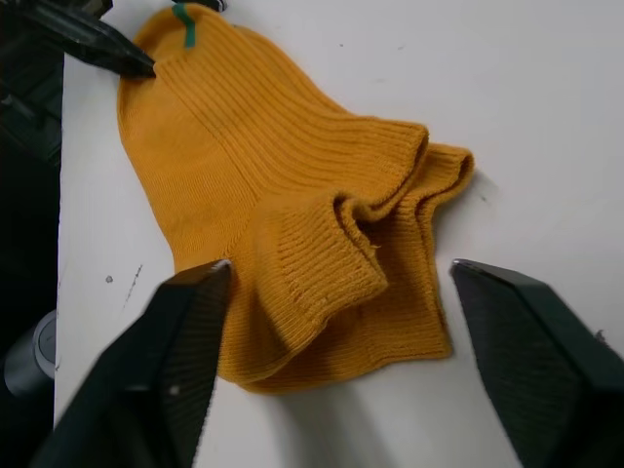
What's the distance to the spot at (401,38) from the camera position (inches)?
roughly 6.0 inches
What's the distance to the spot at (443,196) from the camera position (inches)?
roughly 4.1 inches
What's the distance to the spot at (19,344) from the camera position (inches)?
roughly 11.9 inches
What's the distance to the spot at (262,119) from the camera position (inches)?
roughly 6.3 inches
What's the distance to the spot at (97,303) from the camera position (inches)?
roughly 6.2 inches
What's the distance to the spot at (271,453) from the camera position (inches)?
roughly 4.1 inches
